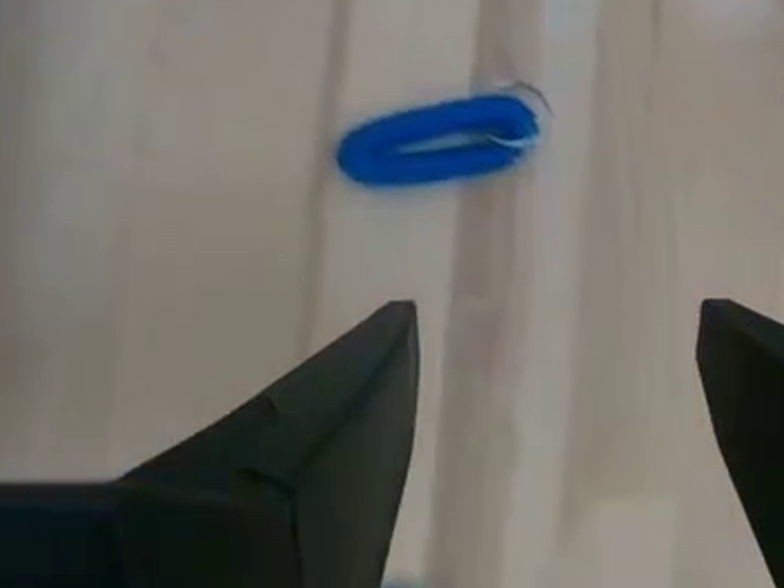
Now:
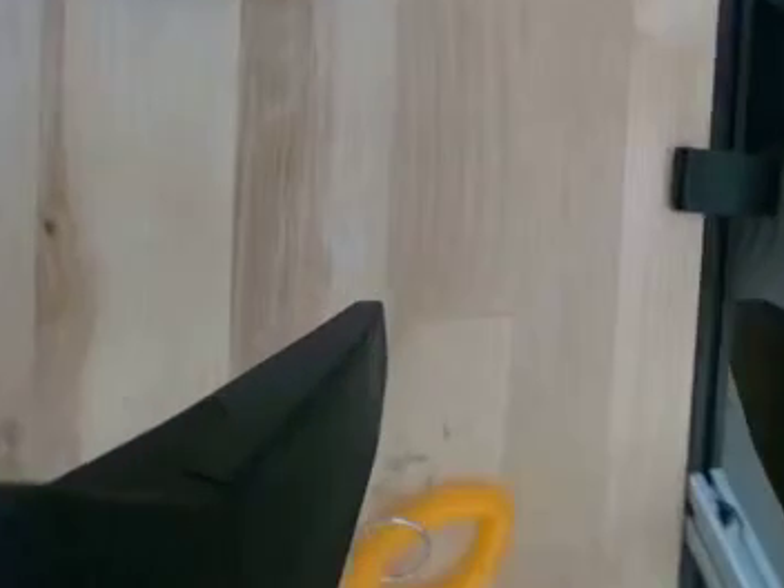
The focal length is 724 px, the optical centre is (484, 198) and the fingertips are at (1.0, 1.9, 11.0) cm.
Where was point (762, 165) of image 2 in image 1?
out of view
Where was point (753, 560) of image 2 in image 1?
out of view
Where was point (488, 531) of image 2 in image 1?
out of view
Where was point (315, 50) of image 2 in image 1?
[516, 249]
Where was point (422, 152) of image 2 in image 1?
[601, 342]
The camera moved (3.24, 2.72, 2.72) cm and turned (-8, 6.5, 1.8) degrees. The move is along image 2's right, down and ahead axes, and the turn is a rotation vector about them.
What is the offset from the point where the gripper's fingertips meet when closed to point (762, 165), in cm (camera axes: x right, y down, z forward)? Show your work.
In image 1: out of view, so can't triangulate
Estimated depth ≈ 29.8 cm
Right of the camera = (x - centre x) × depth / focal length = (762 - 484) × 29.8 / 724 = 11.4 cm
Down from the camera = (y - centre y) × depth / focal length = (165 - 198) × 29.8 / 724 = -1.4 cm
From the fingertips = (right, down, depth) - fingertips = (11.4, -1.4, 29.8) - (1.0, 1.9, 11.0) = (10.4, -3.3, 18.8) cm
Between the fingers? no
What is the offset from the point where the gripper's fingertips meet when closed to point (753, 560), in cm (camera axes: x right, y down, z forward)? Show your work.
In image 1: out of view, so can't triangulate
Estimated depth ≈ 28.8 cm
Right of the camera = (x - centre x) × depth / focal length = (753 - 484) × 28.8 / 724 = 10.7 cm
Down from the camera = (y - centre y) × depth / focal length = (560 - 198) × 28.8 / 724 = 14.4 cm
From the fingertips = (right, down, depth) - fingertips = (10.7, 14.4, 28.8) - (1.0, 1.9, 11.0) = (9.7, 12.5, 17.8) cm
Between the fingers? no
